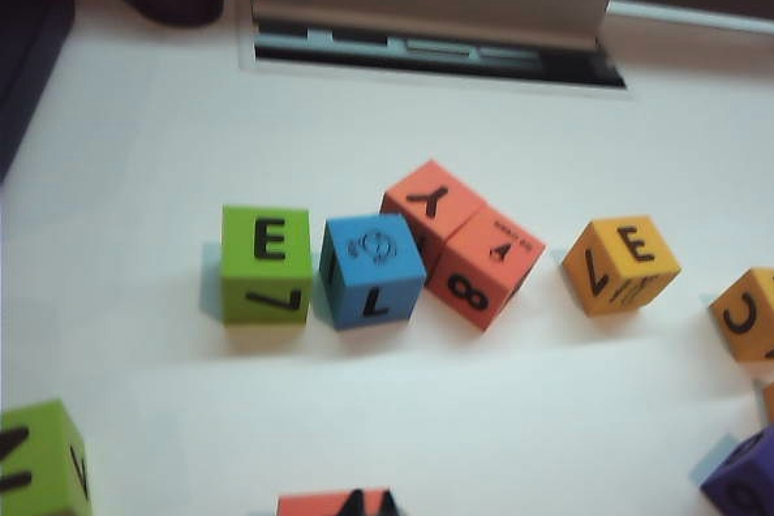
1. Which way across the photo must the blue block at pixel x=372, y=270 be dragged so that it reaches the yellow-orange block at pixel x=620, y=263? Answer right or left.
Right
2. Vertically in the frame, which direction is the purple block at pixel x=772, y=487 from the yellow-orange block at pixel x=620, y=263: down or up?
Down
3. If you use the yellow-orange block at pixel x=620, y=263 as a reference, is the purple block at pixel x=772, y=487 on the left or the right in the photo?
Right
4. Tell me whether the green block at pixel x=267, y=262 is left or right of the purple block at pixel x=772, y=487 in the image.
Left
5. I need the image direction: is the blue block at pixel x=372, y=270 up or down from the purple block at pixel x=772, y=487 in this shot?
Up
